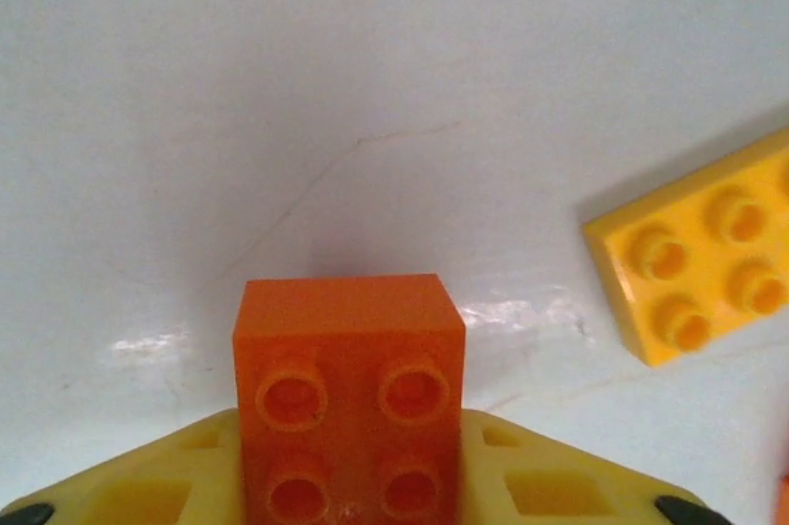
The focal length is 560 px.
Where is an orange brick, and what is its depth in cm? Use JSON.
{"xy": [349, 379], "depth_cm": 7.6}
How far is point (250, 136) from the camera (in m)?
0.10
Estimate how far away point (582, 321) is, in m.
0.12
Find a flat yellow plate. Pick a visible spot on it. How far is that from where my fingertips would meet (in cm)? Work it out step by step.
Where the fingertips would meet: at (352, 442), depth ≈ 9.4 cm
Flat yellow plate: at (704, 251), depth ≈ 10.7 cm
Forward = object depth − fingertip depth = 10.7 − 9.4 = 1.3 cm
Right of the fingertips ≈ 6.8 cm
Down from the fingertips ≈ -3.2 cm
Distance = √(forward² + right² + down²) = √(1.3² + 6.8² + (-3.2)²) = 7.6 cm
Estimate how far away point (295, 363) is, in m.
0.07
